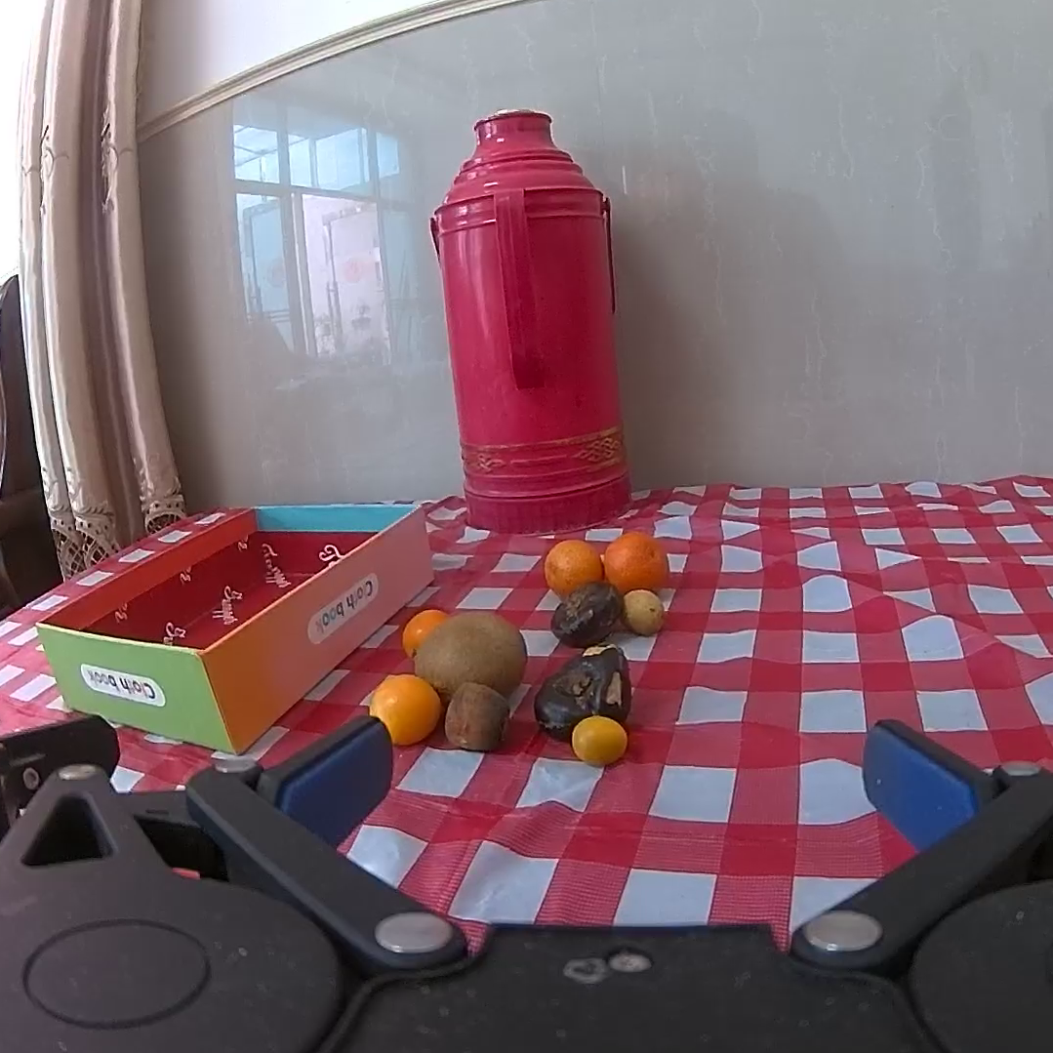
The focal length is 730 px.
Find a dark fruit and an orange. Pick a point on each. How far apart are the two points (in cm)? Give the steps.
Dark fruit: pixel (591, 685), depth ≈ 29.0 cm
Orange: pixel (407, 703), depth ≈ 28.8 cm
Offset across the image ≈ 7.7 cm
Depth offset = 29.0 − 28.8 = 0.2 cm
Distance = √(offset across the image² + depth offset²) = √(7.7² + 0.2²) = 7.7 cm
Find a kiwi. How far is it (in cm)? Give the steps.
Position in the image: (472, 646)
Edge pixels: (413, 665), (525, 648)
Size in pixels = √((525 − 413)² + (665 − 648)²) = 113 px
Real size ≈ 5.1 cm
Depth = focal length × real size / size in pixels = 730 × 5.1 / 113 = 32.9 cm
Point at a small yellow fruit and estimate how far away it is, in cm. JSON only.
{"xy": [597, 738], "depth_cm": 27.0}
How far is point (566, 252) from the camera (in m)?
0.497
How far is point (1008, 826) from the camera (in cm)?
7.1
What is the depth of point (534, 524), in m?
0.551
